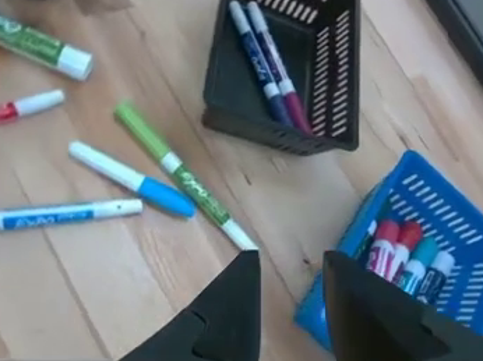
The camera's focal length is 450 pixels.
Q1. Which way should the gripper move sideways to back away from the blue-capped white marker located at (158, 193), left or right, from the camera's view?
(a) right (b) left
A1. (a)

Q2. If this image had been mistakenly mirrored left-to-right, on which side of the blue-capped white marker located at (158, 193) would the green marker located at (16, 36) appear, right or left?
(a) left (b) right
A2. (b)

